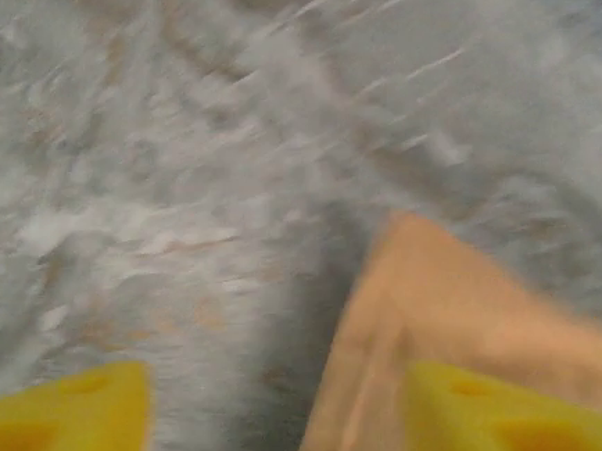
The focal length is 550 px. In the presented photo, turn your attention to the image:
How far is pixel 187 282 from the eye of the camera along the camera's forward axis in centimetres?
22.9

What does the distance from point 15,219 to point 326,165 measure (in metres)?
0.139

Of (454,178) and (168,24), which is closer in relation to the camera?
(168,24)

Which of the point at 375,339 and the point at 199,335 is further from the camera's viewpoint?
the point at 375,339

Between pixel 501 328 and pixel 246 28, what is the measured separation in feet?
0.624

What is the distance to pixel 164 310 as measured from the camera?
224 mm

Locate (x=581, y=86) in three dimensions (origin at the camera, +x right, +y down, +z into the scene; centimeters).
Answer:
(17.9, -8.9, 35.0)

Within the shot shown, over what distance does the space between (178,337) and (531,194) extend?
21.7 cm

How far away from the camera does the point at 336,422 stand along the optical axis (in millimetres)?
240

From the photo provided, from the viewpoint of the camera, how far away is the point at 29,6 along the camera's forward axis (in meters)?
0.209

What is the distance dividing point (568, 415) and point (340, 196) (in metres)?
0.196

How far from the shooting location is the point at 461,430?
71 millimetres

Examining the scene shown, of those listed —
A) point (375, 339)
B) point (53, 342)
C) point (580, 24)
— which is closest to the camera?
point (53, 342)

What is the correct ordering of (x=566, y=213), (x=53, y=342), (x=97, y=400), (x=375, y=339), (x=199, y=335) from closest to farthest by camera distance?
1. (x=97, y=400)
2. (x=53, y=342)
3. (x=199, y=335)
4. (x=375, y=339)
5. (x=566, y=213)

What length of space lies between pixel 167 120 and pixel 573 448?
0.198 metres

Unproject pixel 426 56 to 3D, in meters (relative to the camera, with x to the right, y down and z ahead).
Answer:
(0.069, -0.093, 0.297)

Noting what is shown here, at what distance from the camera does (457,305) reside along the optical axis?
0.266 meters

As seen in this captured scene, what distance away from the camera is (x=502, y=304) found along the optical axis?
0.279m

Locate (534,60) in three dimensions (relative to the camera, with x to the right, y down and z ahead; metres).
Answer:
(0.143, -0.101, 0.334)

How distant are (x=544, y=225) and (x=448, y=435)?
0.278m

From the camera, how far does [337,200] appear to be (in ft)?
0.868

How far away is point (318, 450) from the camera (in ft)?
0.792
